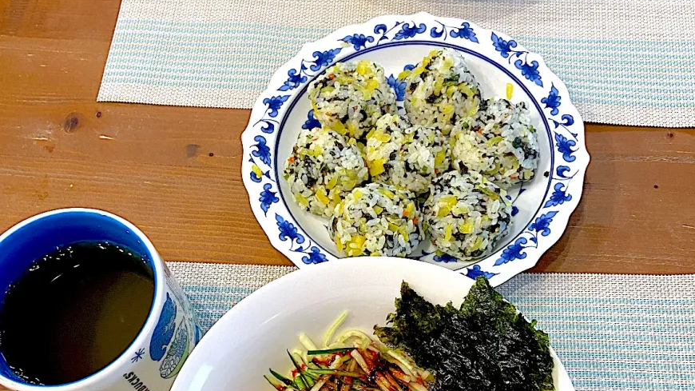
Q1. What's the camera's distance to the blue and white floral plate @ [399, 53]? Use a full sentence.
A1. The blue and white floral plate @ [399, 53] appears at a camera distance of 24.9 inches.

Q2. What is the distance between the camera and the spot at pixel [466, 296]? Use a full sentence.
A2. The z-distance from the camera to the spot at pixel [466, 296] is 19.1 inches.

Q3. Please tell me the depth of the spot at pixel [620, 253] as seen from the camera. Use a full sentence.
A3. The z-distance from the camera to the spot at pixel [620, 253] is 23.8 inches.

